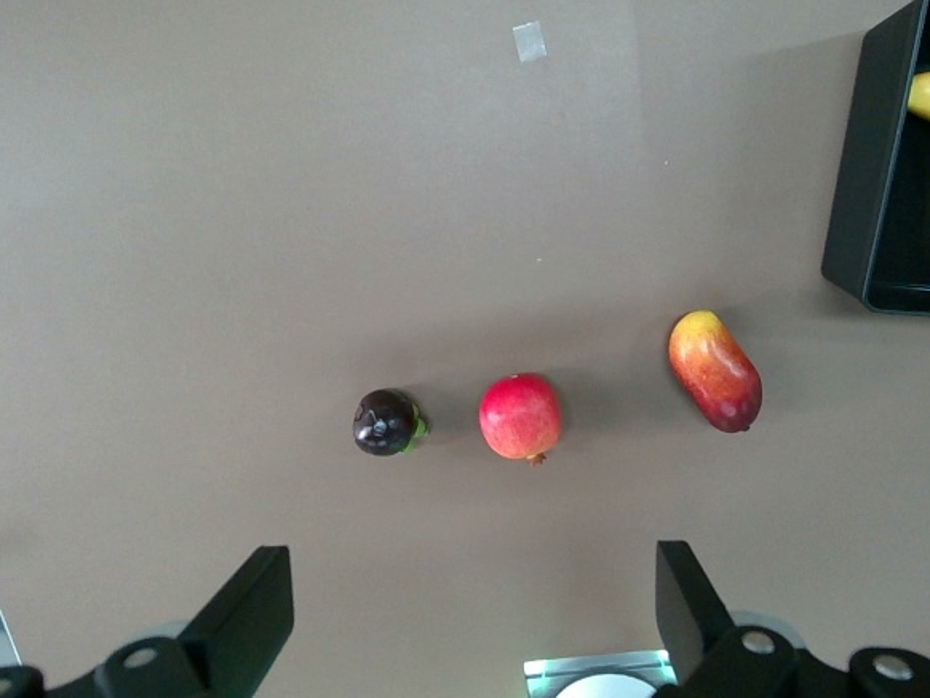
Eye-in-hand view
fingertip distance (the red-yellow mango-like fruit @ [711, 364]) - 0.431 m
